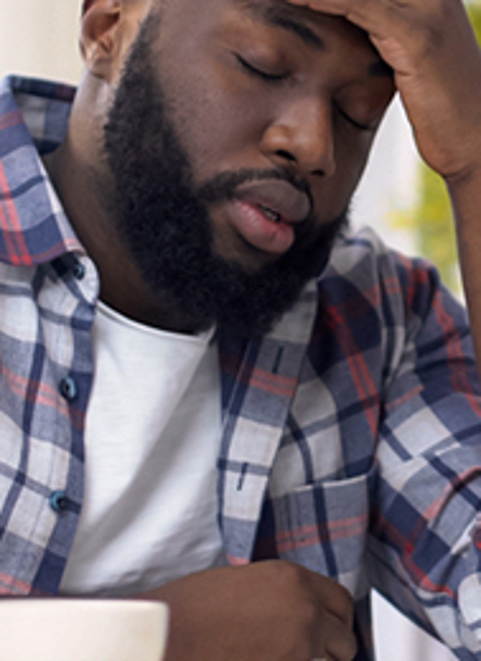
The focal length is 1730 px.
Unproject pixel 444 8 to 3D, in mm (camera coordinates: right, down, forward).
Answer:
(137, -217, 1179)

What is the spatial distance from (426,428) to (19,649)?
0.72 metres

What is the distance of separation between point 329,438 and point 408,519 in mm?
85

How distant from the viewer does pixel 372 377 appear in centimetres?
136

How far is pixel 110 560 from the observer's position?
3.98 ft

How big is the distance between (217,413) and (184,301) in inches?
3.9

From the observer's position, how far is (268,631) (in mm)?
958

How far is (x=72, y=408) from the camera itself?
119 cm

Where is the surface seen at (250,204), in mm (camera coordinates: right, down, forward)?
(7, -88, 1209)

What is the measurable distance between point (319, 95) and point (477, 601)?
1.20 feet

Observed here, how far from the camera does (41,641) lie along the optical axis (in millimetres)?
666

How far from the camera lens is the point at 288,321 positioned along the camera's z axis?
1.33 meters

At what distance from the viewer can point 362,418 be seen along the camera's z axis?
1.34 m

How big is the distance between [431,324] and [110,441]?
1.13 ft

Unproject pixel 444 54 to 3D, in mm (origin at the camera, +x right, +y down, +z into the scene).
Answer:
(137, -187, 1183)

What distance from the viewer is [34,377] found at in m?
1.19

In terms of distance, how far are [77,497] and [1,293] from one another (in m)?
0.15

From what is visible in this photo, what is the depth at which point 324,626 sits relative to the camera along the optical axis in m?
0.99
